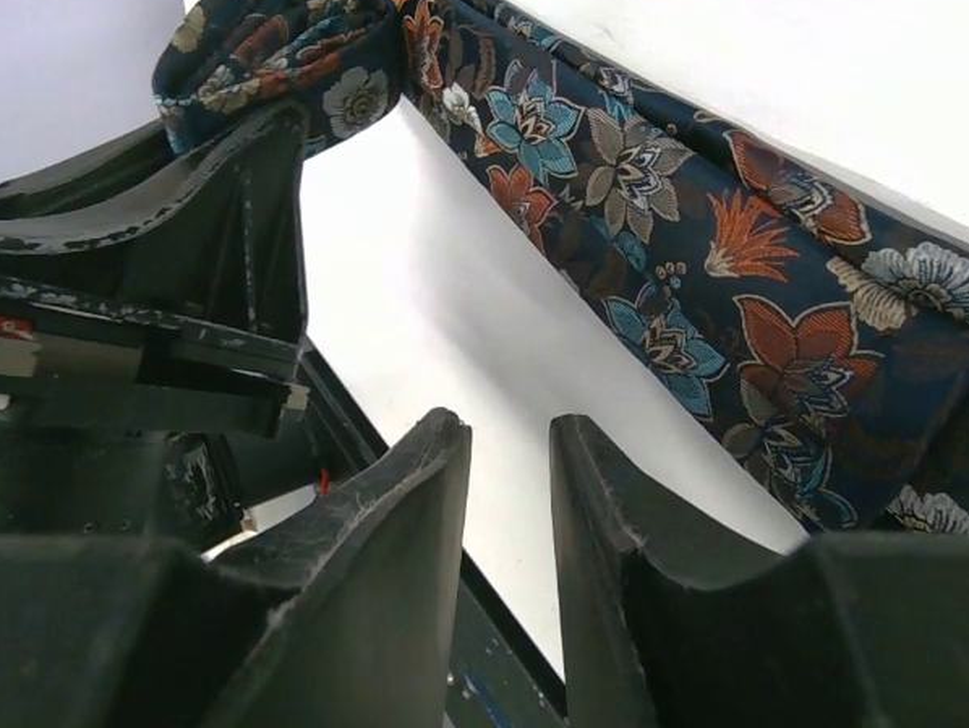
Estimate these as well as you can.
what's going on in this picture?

a dark patterned cloth lies across a white surface, with one end held up by a second black gripper while the camera's own gripper fingers point at the scene from below.

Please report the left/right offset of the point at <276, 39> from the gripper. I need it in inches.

2.8 in left.

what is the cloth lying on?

the cloth is lying on a white surface.

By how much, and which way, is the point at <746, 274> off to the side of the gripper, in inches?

1.8 in right.

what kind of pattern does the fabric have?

colourful flowers on dark navy

